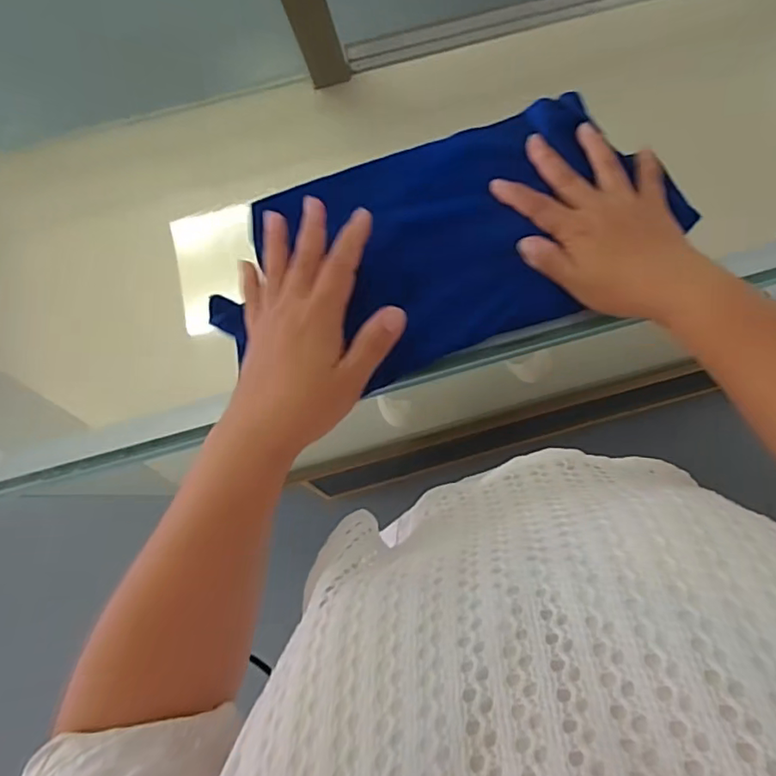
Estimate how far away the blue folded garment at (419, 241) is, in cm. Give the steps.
Edge pixels: (252, 242), (589, 121)
Actual size: about 25.3 cm
Size in pixels = sqrt((589 - 252)^2 + (242 - 121)^2) = 358 px
Focal length: about 560 px
Depth = focal length * actual size / size in pixels = 560 * 25.3 / 358 = 39.6 cm
